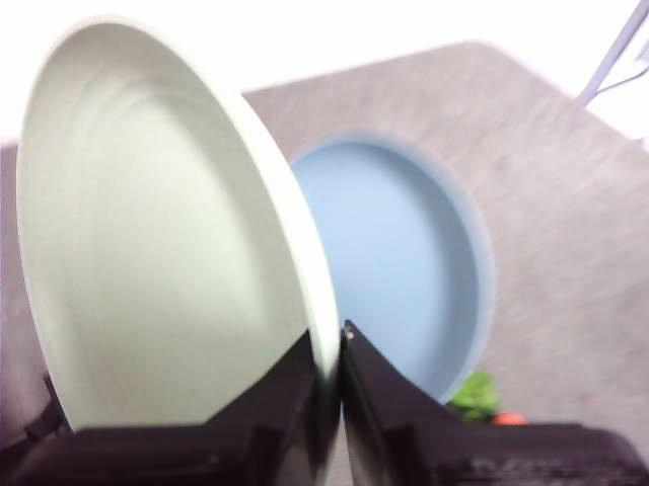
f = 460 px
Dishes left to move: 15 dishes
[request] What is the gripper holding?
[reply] The gripper is holding a pale green plate by its edge.
[request] Give me the depth of the green plate at x=162, y=233.
[reply] ~17.6 cm
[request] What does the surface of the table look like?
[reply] The table has a mottled grey-brown surface.
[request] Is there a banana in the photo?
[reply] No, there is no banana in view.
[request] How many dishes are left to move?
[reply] There are 15 dishes left to move.
